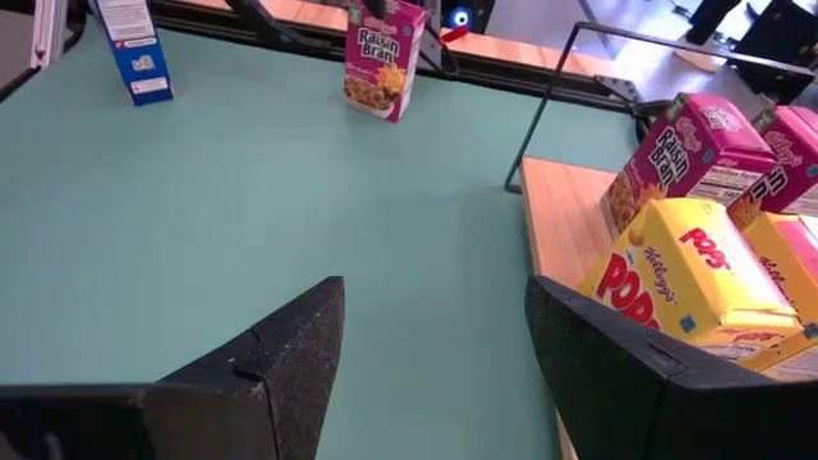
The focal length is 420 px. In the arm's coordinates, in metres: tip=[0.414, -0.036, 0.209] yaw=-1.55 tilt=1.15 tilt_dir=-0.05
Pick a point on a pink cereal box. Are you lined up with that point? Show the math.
Pink cereal box: pixel (381, 40)
Where the gripper would land if it went straight down: below the picture
Offset right in the picture: about -0.025 m
Offset up in the picture: about 0.381 m
Picture right, in the arm's axes = (cos(yaw), sin(yaw)) = (cos(-1.55), sin(-1.55)) = (0.021, -1.000)
Picture up, in the arm's axes = (-sin(yaw), cos(yaw)) = (1.000, 0.021)
Move = offset right * picture right + offset up * picture up = -0.025 * (0.021, -1.000) + 0.381 * (1.000, 0.021) = (0.380, 0.033) m
New position = tip + move = (0.414, -0.036) + (0.380, 0.033) = (0.794, -0.003) m
Length of the move = sqrt(0.380^2 + 0.033^2) = 0.381 m
Lined up (within 0.02 m)? 0.381 >= 0.02, so no
